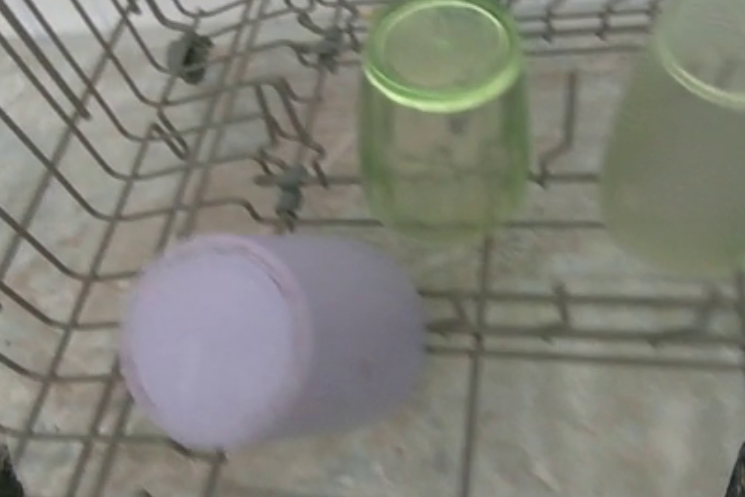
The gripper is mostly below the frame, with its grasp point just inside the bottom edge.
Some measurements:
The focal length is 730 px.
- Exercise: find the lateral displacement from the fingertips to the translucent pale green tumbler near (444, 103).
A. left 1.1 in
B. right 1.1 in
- B
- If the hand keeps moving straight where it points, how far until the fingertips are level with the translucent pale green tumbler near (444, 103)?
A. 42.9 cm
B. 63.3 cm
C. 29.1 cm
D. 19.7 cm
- D
